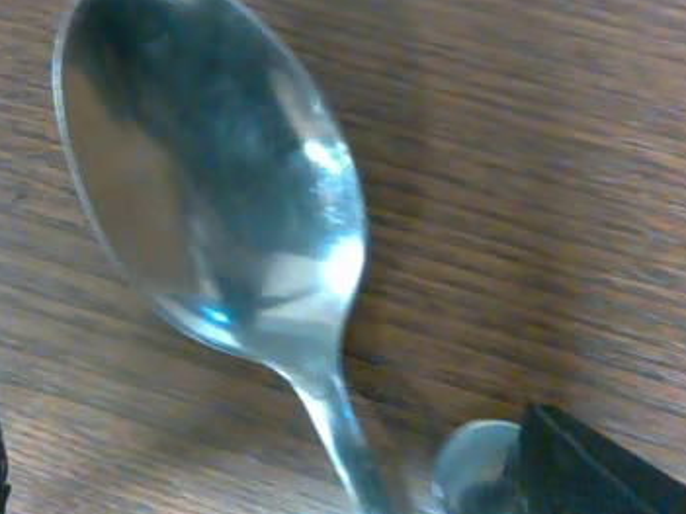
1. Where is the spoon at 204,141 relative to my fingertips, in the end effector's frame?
left by 0.009 meters, up by 0.037 meters, forward by 0.027 meters
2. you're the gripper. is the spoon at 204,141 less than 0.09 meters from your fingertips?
yes
